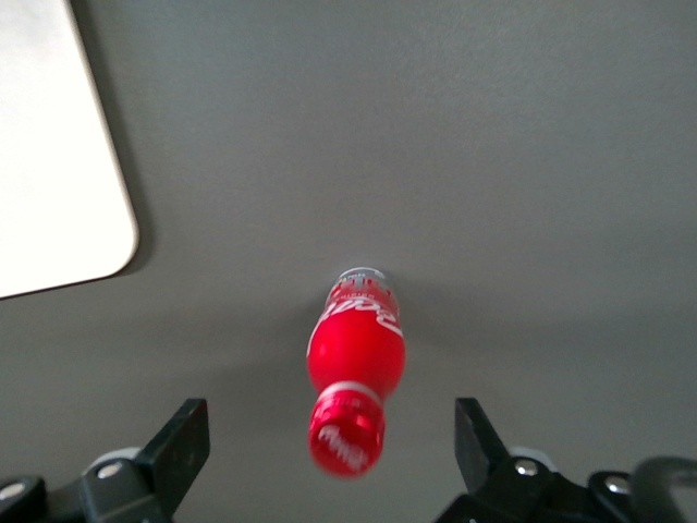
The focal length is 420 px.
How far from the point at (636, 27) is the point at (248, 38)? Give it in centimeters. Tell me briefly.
The real-world distance between the point at (248, 38) and the point at (636, 27) is approximately 26 cm.
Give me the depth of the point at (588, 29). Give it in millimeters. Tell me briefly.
Along the camera's viewing axis, the point at (588, 29) is 279 mm out.
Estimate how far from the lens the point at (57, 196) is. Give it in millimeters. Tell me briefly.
Measured from the camera, the point at (57, 196) is 305 mm away.
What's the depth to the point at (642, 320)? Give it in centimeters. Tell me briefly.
The depth of the point at (642, 320) is 32 cm.
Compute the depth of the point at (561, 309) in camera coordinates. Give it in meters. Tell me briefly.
Along the camera's viewing axis, the point at (561, 309) is 0.32 m out.
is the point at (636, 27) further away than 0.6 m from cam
no
